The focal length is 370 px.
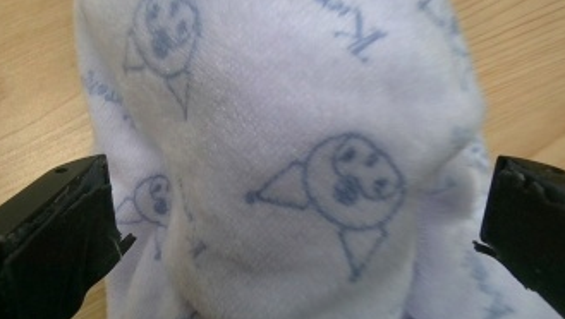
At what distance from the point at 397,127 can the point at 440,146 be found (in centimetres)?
1.0

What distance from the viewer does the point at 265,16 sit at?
0.203 ft

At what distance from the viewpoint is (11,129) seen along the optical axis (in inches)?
5.05

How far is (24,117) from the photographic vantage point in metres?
0.13

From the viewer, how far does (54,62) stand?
133 millimetres

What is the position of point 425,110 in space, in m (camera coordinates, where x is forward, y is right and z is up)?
(0.068, 0.025, 0.009)

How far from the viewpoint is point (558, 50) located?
7.18 inches

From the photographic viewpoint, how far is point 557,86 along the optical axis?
181 mm

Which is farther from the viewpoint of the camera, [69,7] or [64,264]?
[69,7]

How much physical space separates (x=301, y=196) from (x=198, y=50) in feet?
0.10

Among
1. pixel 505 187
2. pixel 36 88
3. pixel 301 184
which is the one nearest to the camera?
pixel 301 184

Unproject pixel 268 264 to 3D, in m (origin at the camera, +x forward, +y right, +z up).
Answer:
(0.067, -0.003, -0.019)

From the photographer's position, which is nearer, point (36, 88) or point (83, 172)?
point (83, 172)

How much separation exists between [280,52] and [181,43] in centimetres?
1.9

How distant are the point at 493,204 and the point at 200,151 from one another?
68 mm

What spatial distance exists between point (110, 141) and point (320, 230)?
0.07 metres

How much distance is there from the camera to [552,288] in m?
0.07

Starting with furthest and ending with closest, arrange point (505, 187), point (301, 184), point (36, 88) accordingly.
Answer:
point (36, 88) → point (505, 187) → point (301, 184)

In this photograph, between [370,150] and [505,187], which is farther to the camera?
[505,187]

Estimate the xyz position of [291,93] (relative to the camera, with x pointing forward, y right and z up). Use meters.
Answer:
(0.062, 0.001, 0.011)

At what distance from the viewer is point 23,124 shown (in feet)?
0.42

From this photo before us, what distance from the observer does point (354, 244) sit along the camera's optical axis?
0.07 m
